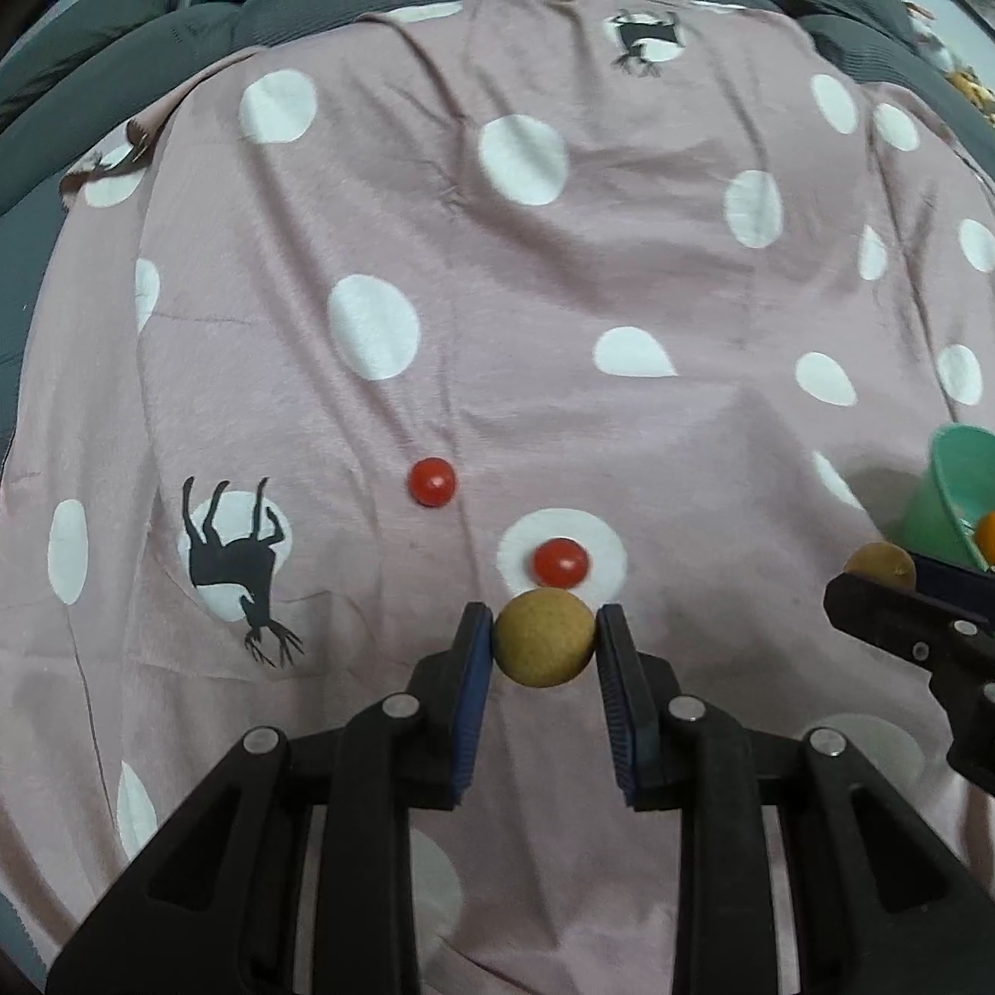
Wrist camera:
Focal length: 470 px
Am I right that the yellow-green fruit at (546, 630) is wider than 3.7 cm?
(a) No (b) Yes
(a)
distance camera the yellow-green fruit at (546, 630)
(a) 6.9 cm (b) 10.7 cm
(b)
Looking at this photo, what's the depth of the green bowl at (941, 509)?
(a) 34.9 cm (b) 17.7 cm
(b)
